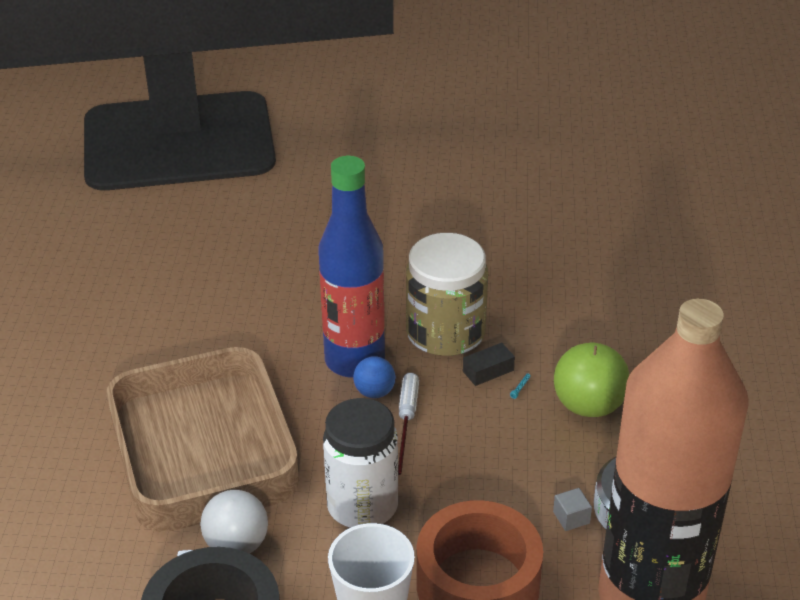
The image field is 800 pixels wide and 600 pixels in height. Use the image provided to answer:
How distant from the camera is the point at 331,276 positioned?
129.7 centimetres

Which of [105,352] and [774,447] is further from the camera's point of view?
[105,352]

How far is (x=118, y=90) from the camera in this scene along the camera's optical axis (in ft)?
5.792

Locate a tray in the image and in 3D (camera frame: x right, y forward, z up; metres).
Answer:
[200,436], at (-0.185, 1.312, -0.127)

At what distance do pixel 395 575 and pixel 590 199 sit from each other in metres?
0.604

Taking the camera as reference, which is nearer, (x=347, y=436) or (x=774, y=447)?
(x=347, y=436)

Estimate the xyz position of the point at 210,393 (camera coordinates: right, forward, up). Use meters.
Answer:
(-0.182, 1.355, -0.090)

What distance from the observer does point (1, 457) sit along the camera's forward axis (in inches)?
51.08

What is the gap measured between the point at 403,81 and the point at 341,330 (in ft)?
1.768

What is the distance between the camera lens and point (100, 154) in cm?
164.4

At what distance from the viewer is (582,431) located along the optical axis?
4.325 ft

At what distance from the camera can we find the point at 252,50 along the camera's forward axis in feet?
6.023

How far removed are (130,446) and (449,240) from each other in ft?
1.184

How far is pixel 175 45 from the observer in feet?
5.217

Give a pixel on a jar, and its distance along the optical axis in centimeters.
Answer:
(361, 462), 117.1 centimeters

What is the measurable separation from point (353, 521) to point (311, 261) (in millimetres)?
376

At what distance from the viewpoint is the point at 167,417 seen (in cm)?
133.1

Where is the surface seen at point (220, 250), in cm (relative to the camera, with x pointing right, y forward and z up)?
(-19.4, 152.4, 5.3)
